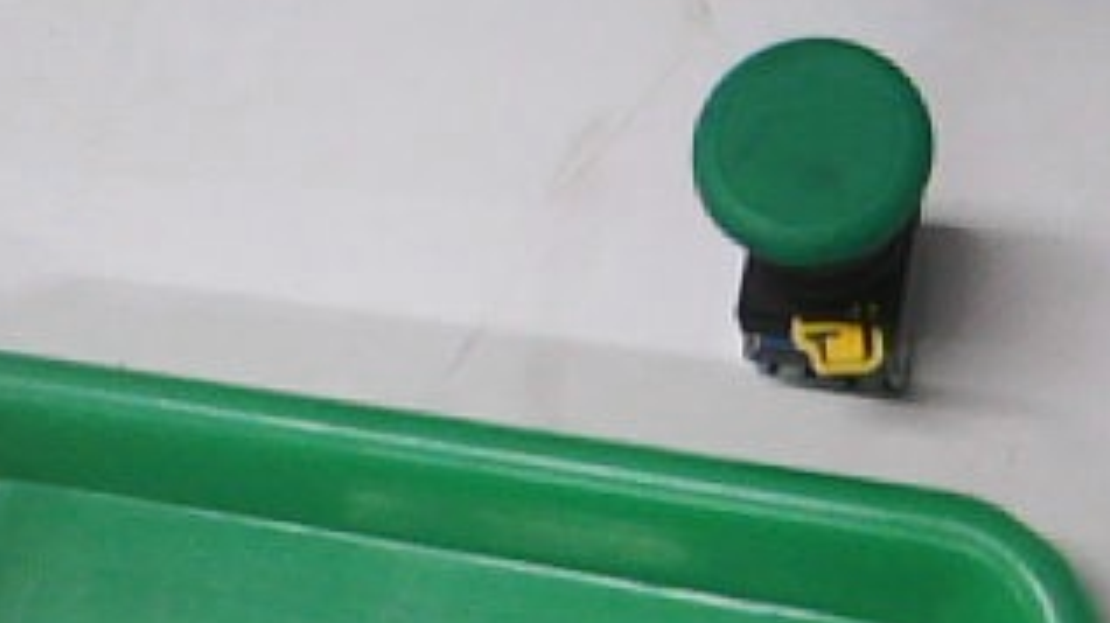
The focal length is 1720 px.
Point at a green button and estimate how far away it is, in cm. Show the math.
Pixel: (814, 145)
Endpoints: (695, 154), (929, 154)
Apparent span = 929 − 695 = 234 px
Real span ≈ 3.7 cm
Distance from the camera = focal length × real span / apparent span = 1720 × 3.7 / 234 = 27.2 cm
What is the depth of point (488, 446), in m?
0.315
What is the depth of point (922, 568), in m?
0.302
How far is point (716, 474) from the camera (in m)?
0.305
